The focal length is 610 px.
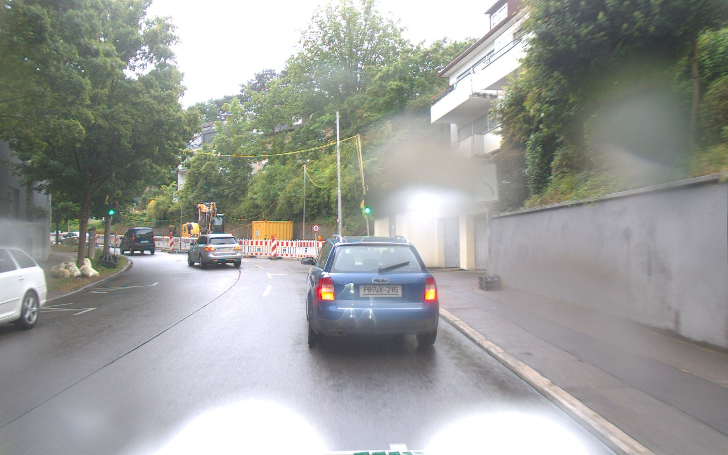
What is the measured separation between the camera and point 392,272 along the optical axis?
7235mm

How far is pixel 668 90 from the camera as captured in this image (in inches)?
527

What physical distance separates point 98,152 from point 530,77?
16.6m

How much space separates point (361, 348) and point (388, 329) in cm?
46

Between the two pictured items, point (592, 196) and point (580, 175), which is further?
point (580, 175)

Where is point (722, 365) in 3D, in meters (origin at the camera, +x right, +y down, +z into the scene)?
(3.66, 1.40, 6.34)

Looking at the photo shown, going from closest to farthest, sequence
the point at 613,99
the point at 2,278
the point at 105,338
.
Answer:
the point at 105,338, the point at 2,278, the point at 613,99

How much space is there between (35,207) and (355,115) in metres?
23.9

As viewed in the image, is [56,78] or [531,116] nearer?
[56,78]

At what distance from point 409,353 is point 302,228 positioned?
1501 inches

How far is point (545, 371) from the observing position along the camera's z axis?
637 centimetres

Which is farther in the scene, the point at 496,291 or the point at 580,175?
the point at 496,291

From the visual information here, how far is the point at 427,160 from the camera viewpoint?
3883 cm

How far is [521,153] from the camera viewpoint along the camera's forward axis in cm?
1596

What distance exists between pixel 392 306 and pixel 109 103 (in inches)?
681

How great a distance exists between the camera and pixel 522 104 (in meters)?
16.6

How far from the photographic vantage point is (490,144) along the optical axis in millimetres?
26460

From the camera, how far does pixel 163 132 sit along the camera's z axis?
2329 centimetres

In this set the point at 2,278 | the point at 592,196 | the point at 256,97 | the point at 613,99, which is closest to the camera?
the point at 2,278

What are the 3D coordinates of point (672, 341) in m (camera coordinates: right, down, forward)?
(3.81, 1.41, 7.70)

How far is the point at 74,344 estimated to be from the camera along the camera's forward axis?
8716 mm

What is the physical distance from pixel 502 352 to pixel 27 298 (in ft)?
26.7

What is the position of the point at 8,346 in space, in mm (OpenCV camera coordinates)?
(-5466, 1763, 9253)
